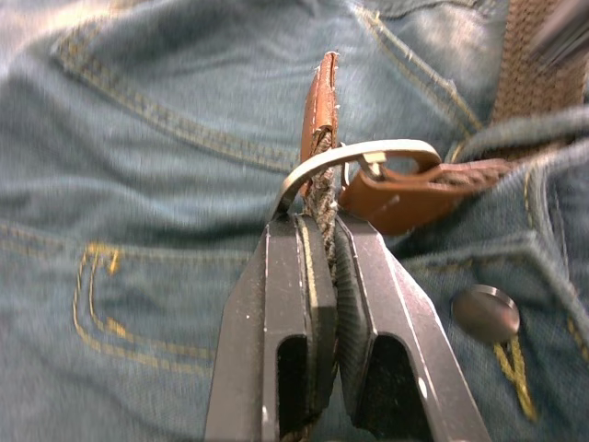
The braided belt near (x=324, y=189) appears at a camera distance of 84 mm.
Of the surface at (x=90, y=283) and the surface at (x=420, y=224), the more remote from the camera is the surface at (x=90, y=283).
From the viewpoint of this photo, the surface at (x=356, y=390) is 63 mm away.
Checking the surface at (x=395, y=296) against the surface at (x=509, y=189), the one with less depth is the surface at (x=395, y=296).
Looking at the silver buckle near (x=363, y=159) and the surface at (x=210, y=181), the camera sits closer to the silver buckle near (x=363, y=159).
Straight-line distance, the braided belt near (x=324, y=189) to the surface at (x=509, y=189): 46 mm.
